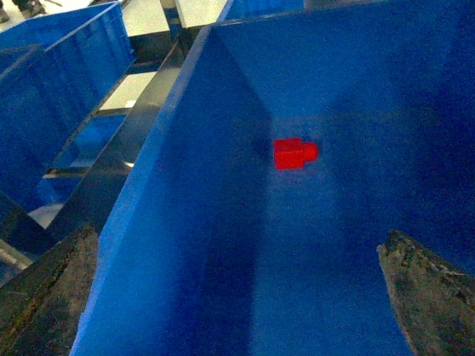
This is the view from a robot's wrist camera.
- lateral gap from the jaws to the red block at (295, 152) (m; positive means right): 0.102
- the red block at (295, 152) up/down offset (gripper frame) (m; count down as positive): 0.153
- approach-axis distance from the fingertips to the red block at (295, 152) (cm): 32.6
